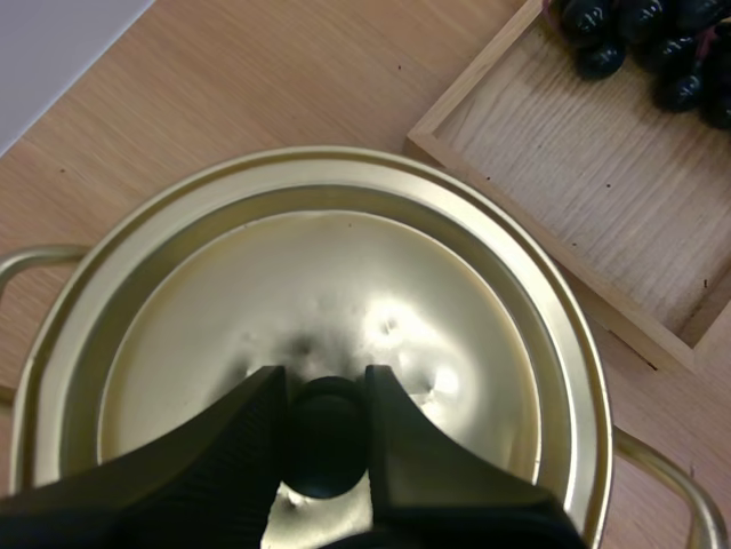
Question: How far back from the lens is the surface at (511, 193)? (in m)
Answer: 0.208 m.

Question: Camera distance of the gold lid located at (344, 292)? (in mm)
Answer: 143 mm.

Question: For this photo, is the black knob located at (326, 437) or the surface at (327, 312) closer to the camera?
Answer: The black knob located at (326, 437).

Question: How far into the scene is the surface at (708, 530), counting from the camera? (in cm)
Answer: 11.4 cm.

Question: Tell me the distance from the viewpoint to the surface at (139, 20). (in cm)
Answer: 22.3 cm.

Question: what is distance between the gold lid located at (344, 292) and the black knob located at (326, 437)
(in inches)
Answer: 1.8 in.

